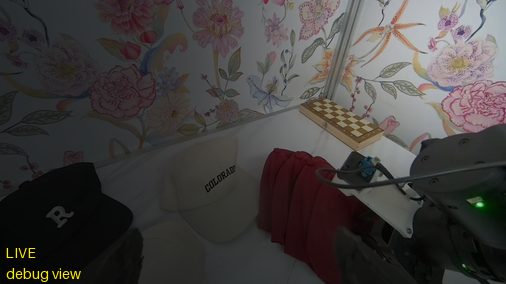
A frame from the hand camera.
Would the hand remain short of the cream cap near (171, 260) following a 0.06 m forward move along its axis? Yes
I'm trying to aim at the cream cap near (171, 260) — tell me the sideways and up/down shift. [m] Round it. 0.09 m left and 0.17 m down, then it's aligned.
